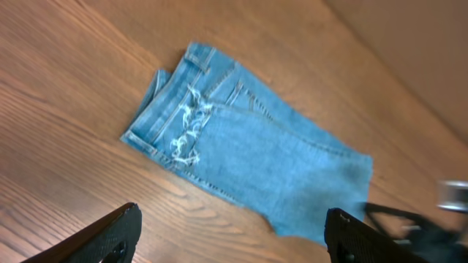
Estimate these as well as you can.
hand lateral shift for the jeans at (215, 127) (cm; count left as positive):
+3.6
the jeans at (215, 127) distance along gripper axis (cm):
32.9
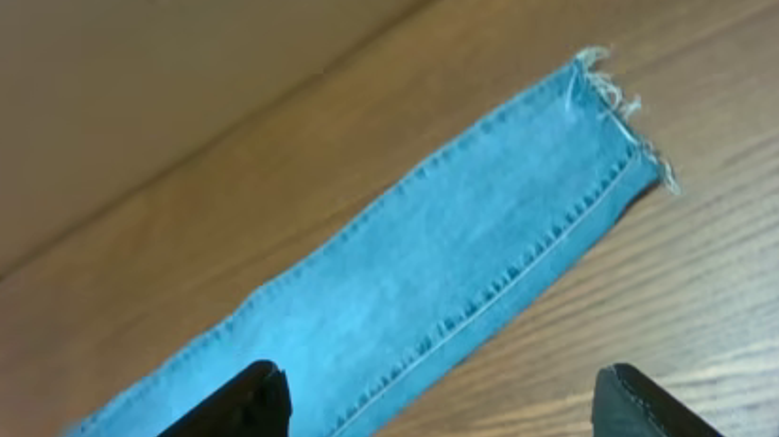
the jeans at (437, 265) distance along gripper axis (cm):
35.9
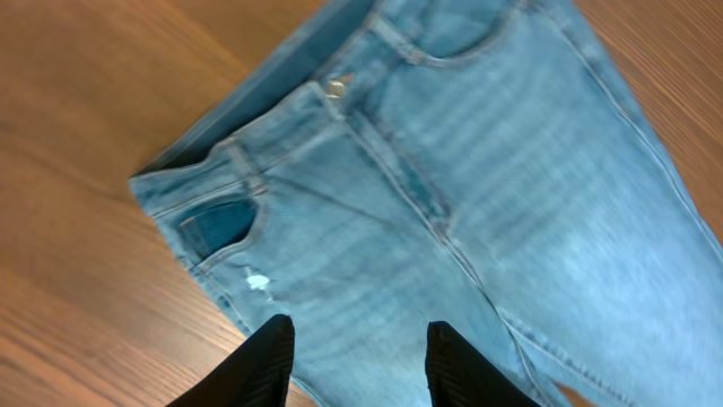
the jeans at (425, 179) distance along gripper axis (cm):
24.8
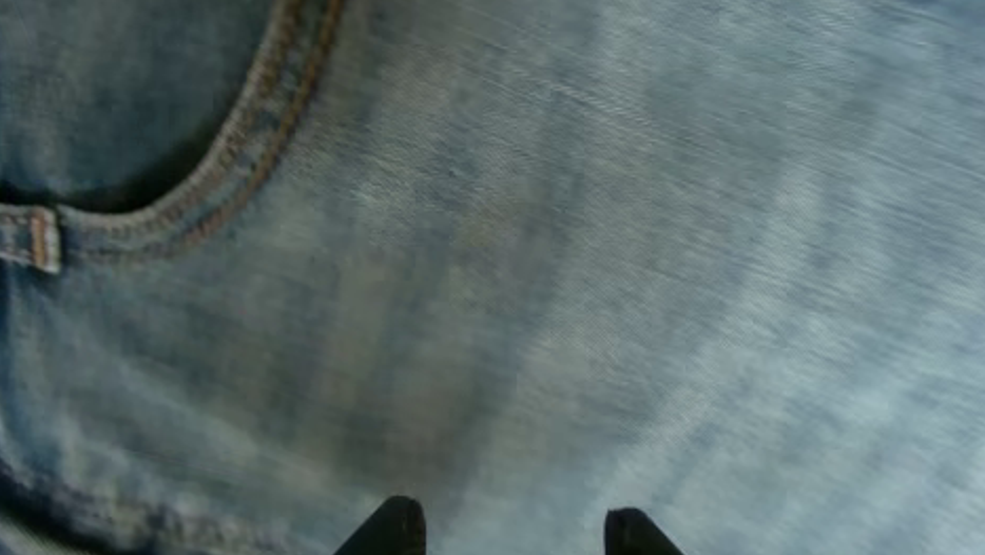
the jeans at (532, 216) distance along gripper axis (cm):
6.4
